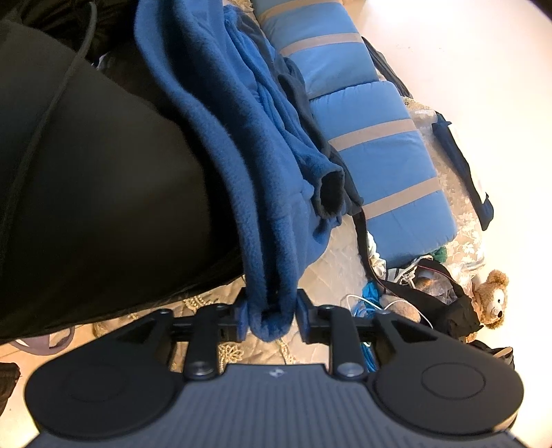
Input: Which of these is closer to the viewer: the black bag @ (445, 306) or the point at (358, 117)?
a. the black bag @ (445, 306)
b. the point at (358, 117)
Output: a.
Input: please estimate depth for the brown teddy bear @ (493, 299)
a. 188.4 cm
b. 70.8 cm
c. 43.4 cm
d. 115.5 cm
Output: b.
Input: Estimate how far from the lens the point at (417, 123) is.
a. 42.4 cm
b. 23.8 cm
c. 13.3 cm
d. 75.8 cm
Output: d.
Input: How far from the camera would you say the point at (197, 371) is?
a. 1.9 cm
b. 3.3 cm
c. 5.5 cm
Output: c.
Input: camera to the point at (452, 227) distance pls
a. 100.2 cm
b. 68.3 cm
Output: b.
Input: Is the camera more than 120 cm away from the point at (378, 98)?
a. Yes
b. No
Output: b.
